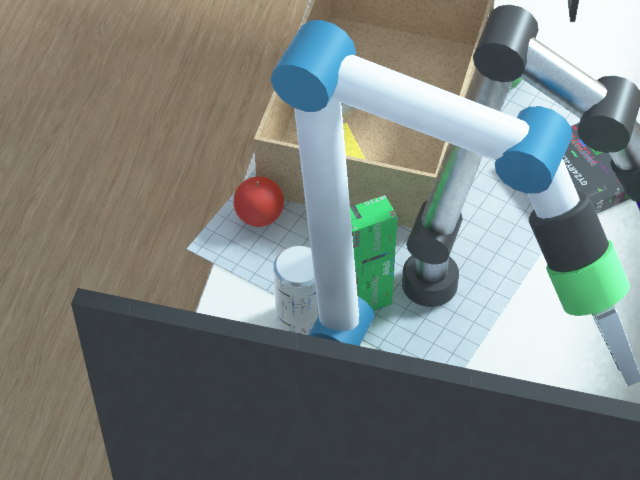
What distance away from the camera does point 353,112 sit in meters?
2.23

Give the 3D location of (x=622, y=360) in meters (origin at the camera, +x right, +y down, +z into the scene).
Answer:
(0.331, 0.132, 1.626)

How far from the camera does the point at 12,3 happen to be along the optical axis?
11.950 feet

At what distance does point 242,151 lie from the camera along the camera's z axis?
3.35 metres

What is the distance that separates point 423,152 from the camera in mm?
2183

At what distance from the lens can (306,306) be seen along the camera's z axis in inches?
76.05

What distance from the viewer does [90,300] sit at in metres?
1.51

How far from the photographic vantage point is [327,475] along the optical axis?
165.9 centimetres

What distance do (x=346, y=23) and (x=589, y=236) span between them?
0.88m

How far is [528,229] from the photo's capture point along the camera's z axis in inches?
82.64

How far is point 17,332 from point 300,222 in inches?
44.72

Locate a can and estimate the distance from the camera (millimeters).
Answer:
[295,290], 1901 millimeters

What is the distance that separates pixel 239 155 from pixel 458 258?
52.91 inches

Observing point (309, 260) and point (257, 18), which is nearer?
point (309, 260)

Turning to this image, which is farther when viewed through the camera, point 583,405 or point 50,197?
point 50,197

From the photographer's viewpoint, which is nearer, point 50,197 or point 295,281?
point 295,281

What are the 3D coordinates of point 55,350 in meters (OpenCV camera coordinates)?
(-0.538, 0.225, 3.026)

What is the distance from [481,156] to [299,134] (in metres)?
0.31
